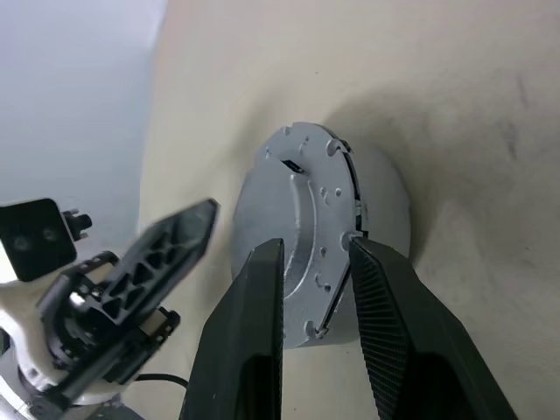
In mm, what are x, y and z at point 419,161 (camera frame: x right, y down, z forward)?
(56, -19, 134)

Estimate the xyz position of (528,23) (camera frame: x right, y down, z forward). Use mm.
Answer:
(78, -58, 106)

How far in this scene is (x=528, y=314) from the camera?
9.8 centimetres

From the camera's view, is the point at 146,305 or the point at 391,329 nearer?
the point at 391,329

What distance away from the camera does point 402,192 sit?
0.441ft

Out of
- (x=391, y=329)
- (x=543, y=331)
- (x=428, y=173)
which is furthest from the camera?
(x=428, y=173)

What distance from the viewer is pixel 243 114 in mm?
271

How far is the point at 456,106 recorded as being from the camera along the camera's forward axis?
122mm

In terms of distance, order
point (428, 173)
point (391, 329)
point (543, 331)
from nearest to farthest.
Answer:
1. point (391, 329)
2. point (543, 331)
3. point (428, 173)

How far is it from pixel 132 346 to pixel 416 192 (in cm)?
15.2

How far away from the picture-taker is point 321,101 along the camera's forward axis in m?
0.187

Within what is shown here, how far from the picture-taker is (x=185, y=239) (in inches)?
6.22

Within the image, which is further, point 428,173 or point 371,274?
point 428,173

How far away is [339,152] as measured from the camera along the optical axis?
0.377ft

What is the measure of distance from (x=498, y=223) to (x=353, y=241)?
5.0cm

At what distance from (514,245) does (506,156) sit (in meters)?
0.028

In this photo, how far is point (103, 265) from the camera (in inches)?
6.97

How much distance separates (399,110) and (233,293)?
0.361 feet

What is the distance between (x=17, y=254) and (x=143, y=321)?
74 mm

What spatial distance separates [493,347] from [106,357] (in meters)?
0.163

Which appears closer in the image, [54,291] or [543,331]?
[543,331]

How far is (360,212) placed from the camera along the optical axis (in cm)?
10.3

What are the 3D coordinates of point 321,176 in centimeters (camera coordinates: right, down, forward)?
(1.6, -1.2, 12.1)
